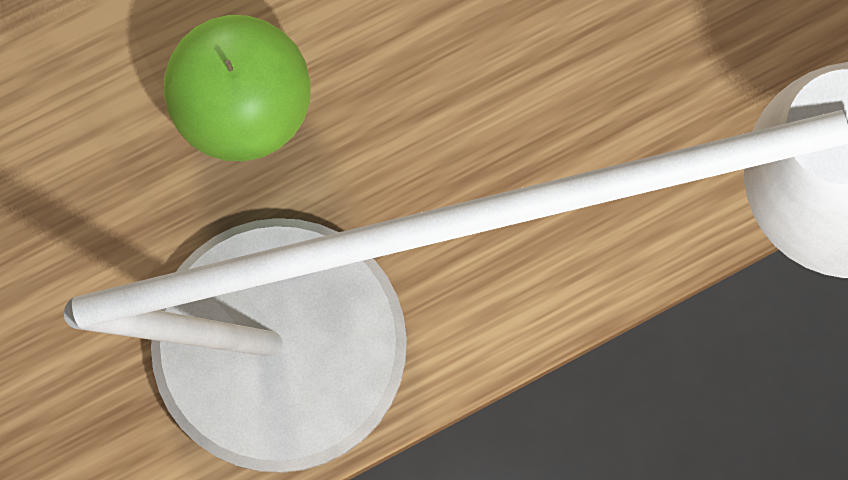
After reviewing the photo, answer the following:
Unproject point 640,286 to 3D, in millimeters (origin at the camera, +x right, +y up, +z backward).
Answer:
(105, -23, -802)

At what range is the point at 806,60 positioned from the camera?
82.5 centimetres

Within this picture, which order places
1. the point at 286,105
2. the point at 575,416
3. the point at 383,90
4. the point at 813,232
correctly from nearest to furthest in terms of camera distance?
the point at 813,232
the point at 286,105
the point at 383,90
the point at 575,416

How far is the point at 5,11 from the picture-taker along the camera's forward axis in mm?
826

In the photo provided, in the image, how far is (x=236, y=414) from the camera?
77.1 centimetres

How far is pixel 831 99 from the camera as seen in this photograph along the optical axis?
22.46 inches

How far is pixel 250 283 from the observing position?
0.590m

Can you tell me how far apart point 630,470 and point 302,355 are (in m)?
0.948

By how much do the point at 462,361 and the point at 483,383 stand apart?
15 mm

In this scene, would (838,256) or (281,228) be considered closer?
(838,256)

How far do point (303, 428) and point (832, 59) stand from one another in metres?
0.319

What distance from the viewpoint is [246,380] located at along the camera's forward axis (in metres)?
0.774

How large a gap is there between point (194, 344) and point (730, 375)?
1.080 metres

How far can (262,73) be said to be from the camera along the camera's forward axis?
757 mm

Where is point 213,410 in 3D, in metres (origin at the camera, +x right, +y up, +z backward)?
(-0.098, -0.079, -0.771)

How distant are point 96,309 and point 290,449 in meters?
0.195

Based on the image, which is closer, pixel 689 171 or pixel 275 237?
pixel 689 171

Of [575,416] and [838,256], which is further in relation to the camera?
[575,416]

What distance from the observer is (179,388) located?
2.535ft

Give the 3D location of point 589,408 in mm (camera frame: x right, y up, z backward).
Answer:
(168, -171, -1680)

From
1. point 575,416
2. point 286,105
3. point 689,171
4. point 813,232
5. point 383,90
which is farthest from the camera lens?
point 575,416

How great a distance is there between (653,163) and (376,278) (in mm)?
240

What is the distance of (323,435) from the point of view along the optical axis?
769mm
